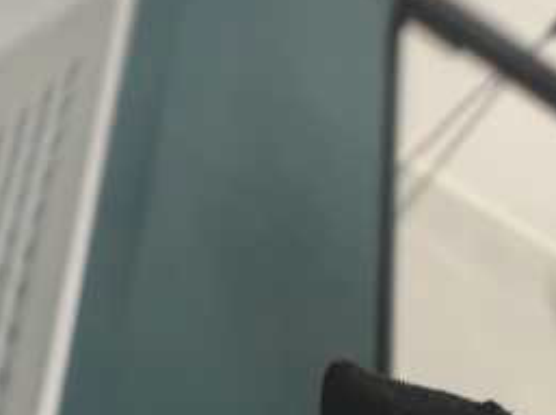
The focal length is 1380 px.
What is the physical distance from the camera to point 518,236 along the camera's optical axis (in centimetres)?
209.1

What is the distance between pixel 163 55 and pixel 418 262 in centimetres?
131.9

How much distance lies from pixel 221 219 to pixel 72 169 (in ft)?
0.69

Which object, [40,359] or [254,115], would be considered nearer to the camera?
[40,359]

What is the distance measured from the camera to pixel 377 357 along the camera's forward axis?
0.63 m

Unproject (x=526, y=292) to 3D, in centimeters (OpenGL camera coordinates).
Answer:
(36.0, -12.6, -205.1)

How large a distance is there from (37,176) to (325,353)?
22.4 cm

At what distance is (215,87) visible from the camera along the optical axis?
25.37 inches

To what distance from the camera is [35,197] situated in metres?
0.41

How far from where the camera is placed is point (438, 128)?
1764mm

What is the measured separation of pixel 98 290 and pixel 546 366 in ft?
5.06

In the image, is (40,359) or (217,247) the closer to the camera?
(40,359)

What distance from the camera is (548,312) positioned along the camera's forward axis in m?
2.06

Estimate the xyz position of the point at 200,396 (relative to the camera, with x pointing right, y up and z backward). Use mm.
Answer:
(-31, -76, -549)

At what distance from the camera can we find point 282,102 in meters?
0.67

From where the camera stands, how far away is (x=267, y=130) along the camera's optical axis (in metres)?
0.66

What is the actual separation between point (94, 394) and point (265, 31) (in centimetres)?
24.3

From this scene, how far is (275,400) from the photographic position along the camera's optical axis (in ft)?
1.89

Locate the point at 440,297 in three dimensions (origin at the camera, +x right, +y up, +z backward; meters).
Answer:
(0.221, -0.124, -1.917)

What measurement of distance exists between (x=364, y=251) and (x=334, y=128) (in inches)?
2.68
